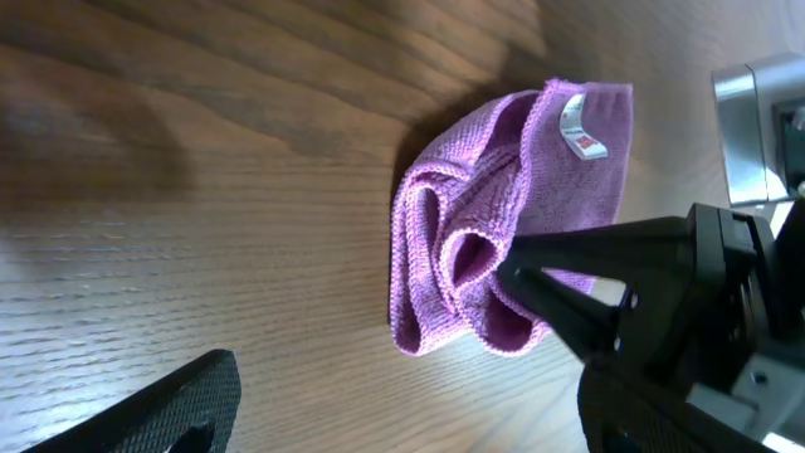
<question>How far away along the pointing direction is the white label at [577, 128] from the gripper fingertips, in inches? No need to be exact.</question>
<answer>Estimated 6 in.</answer>
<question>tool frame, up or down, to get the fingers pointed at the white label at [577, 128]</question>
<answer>You'd move up.</answer>
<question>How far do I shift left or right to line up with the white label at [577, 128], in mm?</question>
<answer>Probably 89 mm right.</answer>
